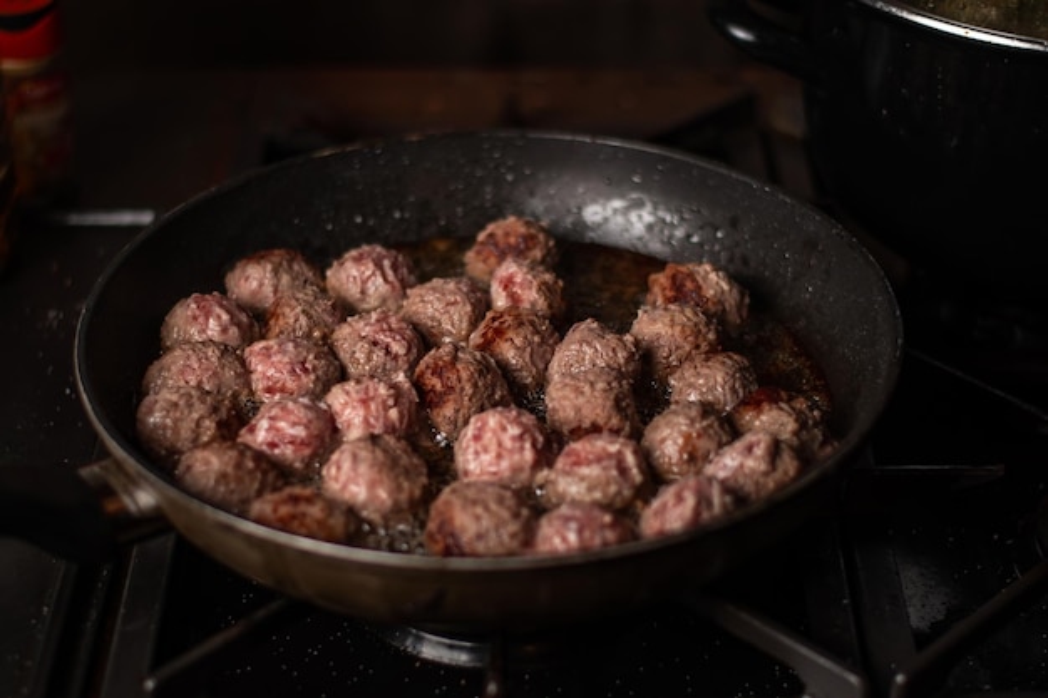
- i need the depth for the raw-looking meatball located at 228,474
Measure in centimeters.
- Its depth is about 62.8 cm.
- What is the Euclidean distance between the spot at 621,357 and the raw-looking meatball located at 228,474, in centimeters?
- Approximately 15.5 cm.
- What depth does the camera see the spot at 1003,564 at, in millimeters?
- It's roughly 683 mm from the lens.
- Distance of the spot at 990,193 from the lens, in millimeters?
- That's 702 mm.
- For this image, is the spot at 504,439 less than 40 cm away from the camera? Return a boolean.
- false
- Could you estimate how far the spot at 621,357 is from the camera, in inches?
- 27.6 in, roughly.
